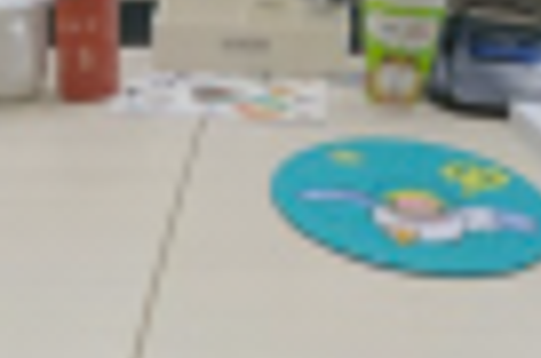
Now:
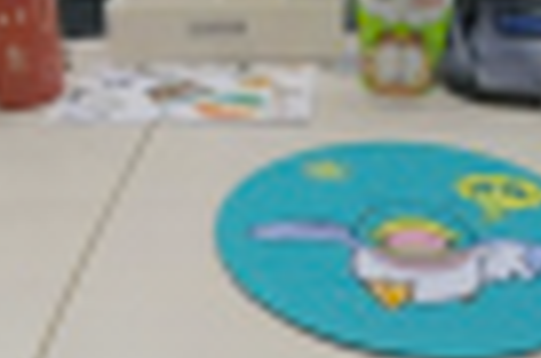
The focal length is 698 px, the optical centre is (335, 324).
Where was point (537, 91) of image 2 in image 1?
[501, 104]
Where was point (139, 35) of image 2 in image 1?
[179, 46]
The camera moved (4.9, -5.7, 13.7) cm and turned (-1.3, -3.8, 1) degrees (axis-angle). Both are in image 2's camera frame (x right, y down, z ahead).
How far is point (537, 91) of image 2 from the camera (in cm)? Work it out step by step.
Same point in image 1: (501, 104)
Lens distortion: too large to triangulate
Depth ≈ 53.7 cm
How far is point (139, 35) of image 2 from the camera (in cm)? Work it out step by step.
Same point in image 1: (179, 46)
Lens distortion: too large to triangulate
Depth ≈ 58.4 cm
